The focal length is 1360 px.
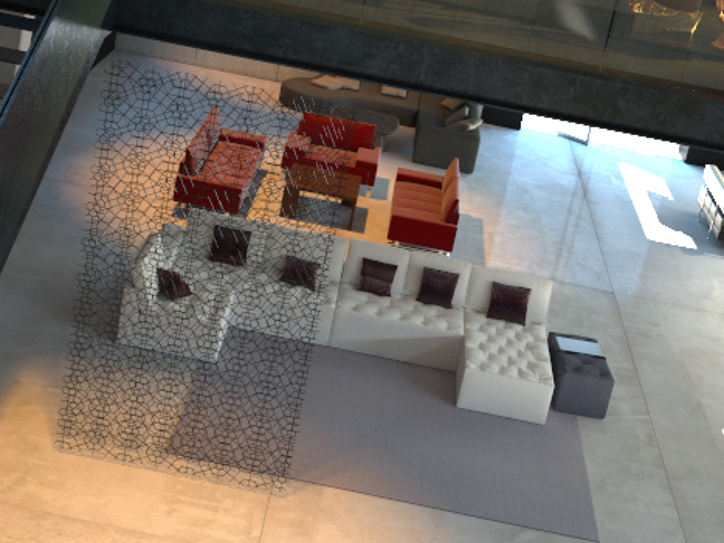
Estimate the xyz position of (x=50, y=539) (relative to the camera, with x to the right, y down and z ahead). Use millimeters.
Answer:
(-2248, 1920, 9913)

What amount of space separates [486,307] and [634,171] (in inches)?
335

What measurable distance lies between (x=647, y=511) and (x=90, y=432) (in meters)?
4.80

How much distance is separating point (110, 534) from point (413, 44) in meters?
4.21

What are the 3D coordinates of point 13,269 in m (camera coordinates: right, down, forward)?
(-3.60, -0.03, 13.99)

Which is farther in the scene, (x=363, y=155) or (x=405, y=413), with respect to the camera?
(x=363, y=155)

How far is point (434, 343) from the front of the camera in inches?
536

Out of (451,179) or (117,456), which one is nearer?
(117,456)

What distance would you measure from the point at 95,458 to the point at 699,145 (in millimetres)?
5305

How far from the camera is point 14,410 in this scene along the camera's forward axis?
451 inches

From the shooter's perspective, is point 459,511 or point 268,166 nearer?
point 459,511

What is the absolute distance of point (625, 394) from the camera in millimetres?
14036

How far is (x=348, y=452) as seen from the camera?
467 inches

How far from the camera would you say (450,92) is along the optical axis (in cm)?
978

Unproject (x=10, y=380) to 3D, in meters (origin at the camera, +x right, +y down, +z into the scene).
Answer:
(-3.07, 0.95, 11.88)

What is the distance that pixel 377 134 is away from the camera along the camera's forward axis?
66.1 ft

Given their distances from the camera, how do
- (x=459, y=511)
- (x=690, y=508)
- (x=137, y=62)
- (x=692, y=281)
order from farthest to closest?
(x=137, y=62) → (x=692, y=281) → (x=690, y=508) → (x=459, y=511)

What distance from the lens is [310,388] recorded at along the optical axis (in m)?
12.8

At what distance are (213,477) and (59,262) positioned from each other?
4.20 meters

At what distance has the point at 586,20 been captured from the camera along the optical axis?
1410 centimetres

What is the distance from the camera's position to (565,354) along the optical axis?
13556 millimetres

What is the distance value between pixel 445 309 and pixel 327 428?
2426 mm

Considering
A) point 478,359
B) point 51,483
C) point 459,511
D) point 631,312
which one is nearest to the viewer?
point 51,483
